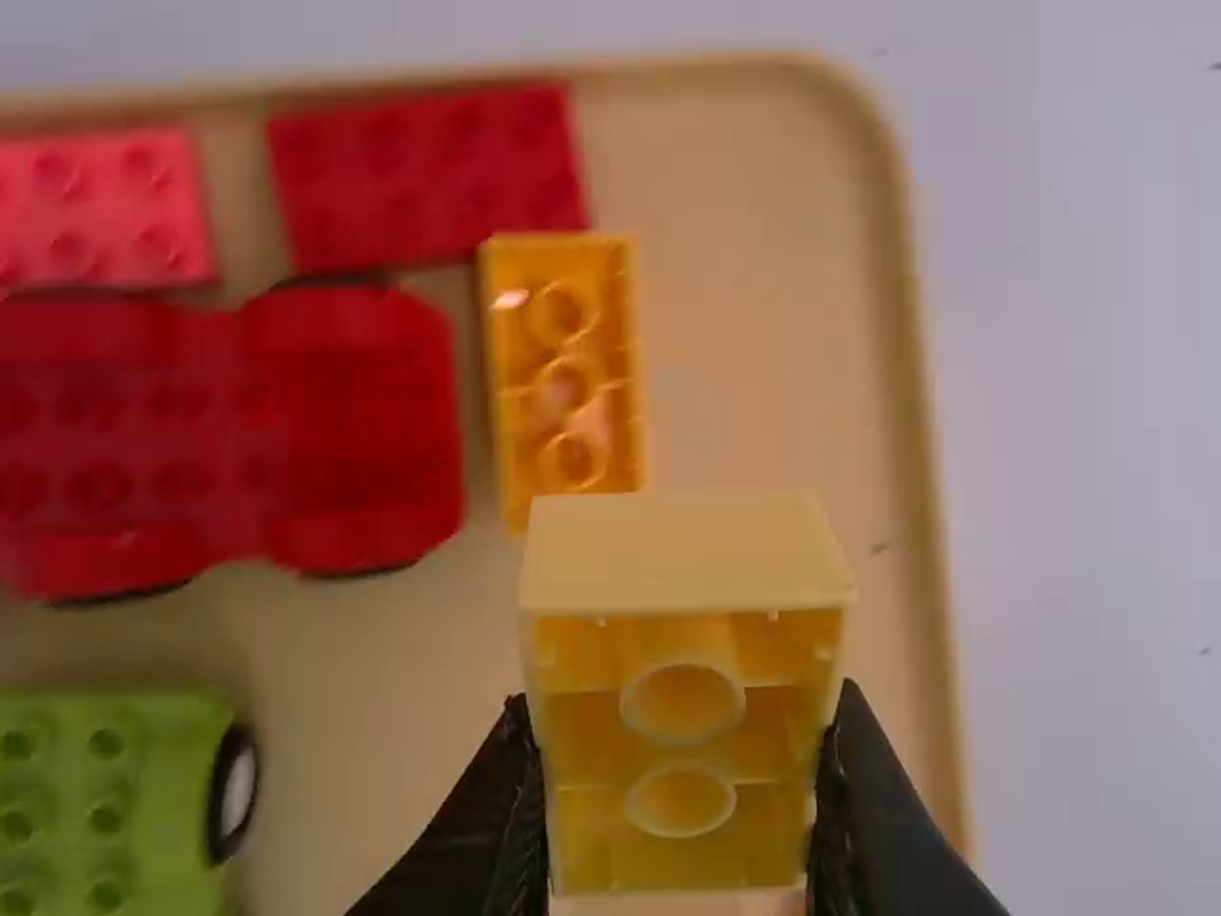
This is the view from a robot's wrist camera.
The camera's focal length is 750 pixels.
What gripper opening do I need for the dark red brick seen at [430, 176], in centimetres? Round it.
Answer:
4
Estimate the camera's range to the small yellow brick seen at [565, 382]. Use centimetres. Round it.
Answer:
16
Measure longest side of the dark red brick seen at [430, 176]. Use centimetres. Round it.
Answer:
6
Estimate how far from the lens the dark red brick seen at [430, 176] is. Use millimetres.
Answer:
157
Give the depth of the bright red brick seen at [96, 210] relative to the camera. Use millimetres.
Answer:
149
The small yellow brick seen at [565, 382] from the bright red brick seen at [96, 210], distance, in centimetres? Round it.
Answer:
10
